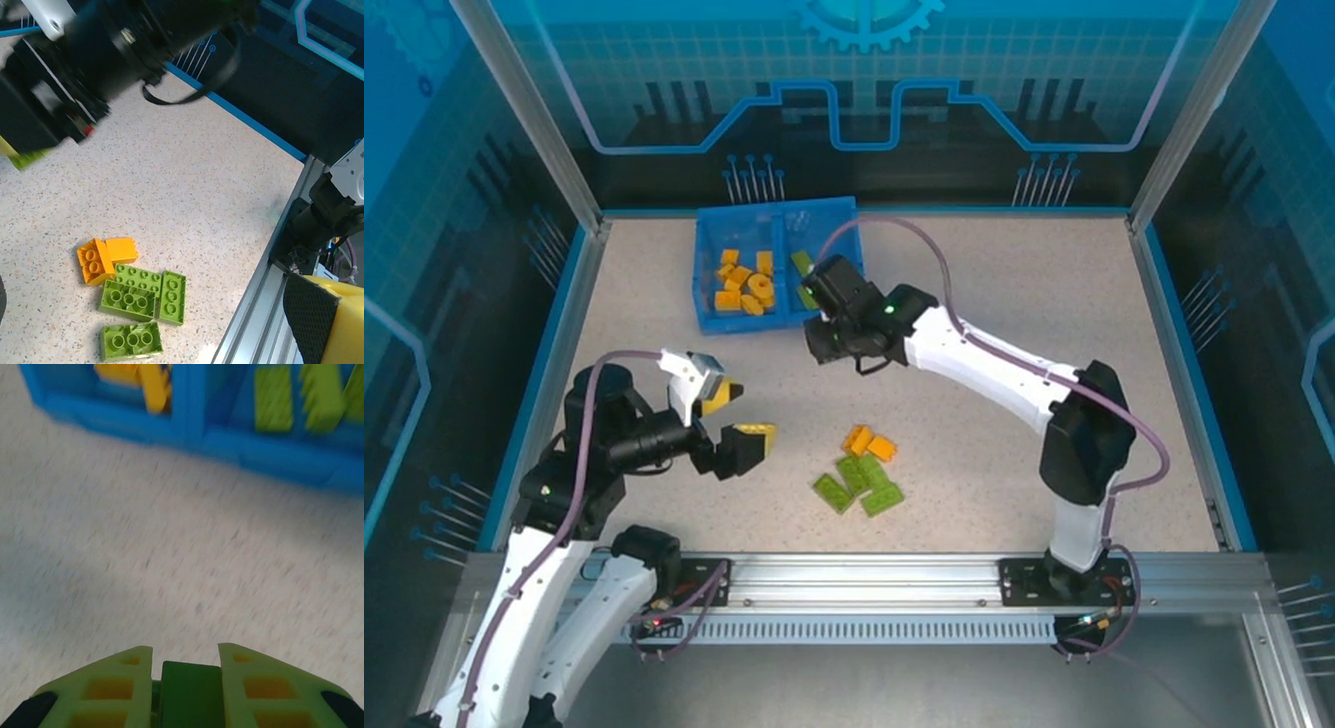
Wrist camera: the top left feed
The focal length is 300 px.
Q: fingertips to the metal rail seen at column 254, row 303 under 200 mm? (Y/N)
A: N
